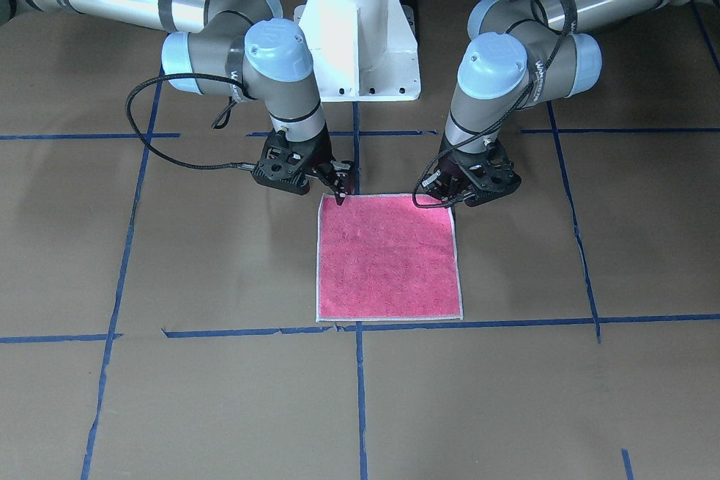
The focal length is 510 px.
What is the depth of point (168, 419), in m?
0.765
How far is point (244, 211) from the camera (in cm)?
91.8
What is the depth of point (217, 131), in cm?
97.2
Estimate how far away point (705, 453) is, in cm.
77.7
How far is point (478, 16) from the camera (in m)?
0.750
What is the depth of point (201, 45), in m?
0.639
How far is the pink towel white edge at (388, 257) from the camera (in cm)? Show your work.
Edges: (318, 257), (458, 257)
True span ≈ 24.6 cm
Span in the image = 458 - 318 = 140 px
Distance from the camera = focal length * true span / span in the image = 510 * 24.6 / 140 = 89.6 cm
